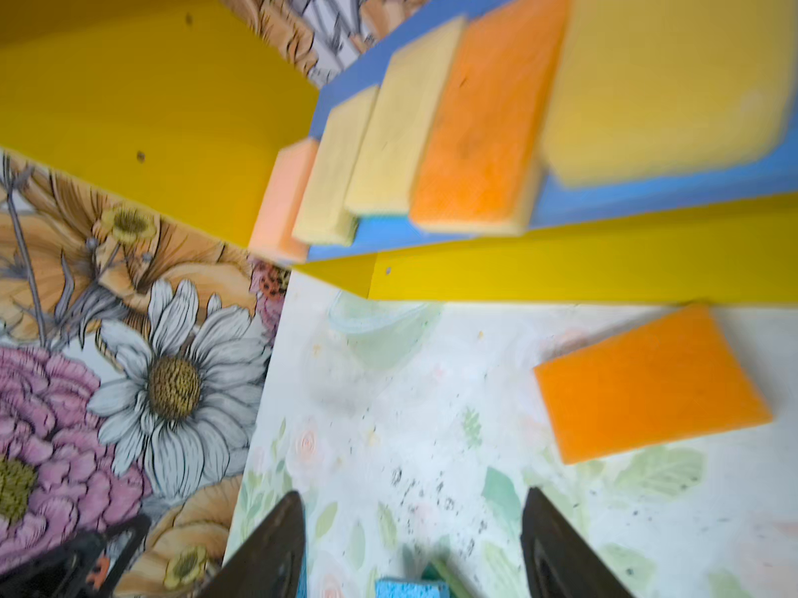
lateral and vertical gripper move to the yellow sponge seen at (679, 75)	3.4 in to the right and 4.1 in up
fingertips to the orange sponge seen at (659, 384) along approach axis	4.2 in
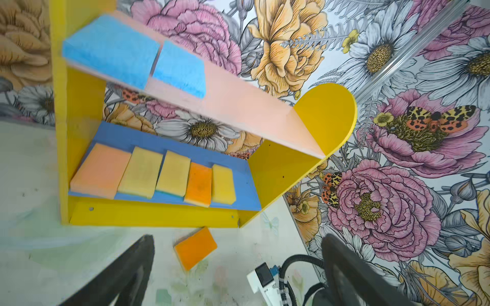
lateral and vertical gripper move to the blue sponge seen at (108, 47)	5.9 in to the left and 3.8 in up
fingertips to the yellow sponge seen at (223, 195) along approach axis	12.6 in
